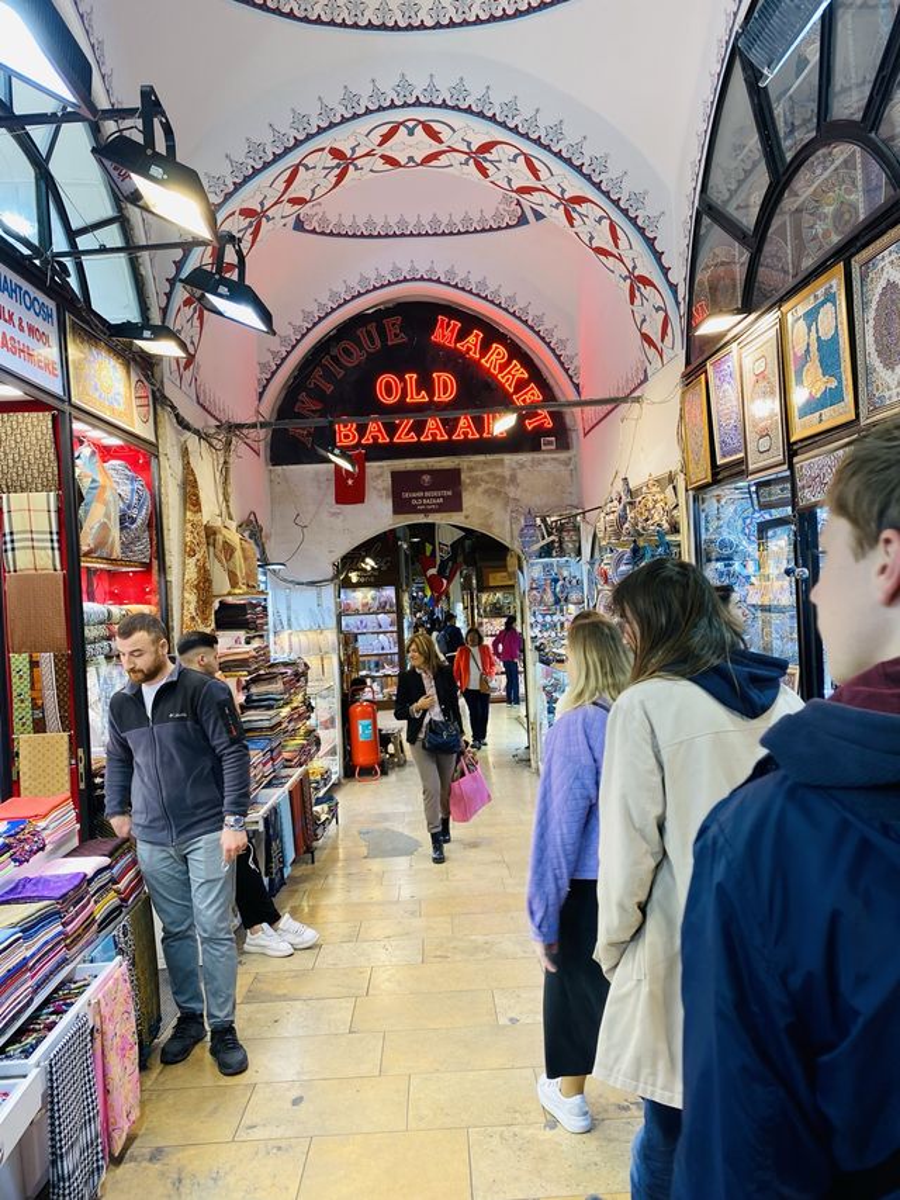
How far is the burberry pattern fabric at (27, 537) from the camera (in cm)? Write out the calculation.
Edge pixels: (32, 491), (32, 573)
Actual span: about 33.5 cm
Apparent span = 573 - 491 = 82 px
Focal length: about 770 px
Distance from the camera = focal length * actual span / apparent span = 770 * 33.5 / 82 = 314.6 cm
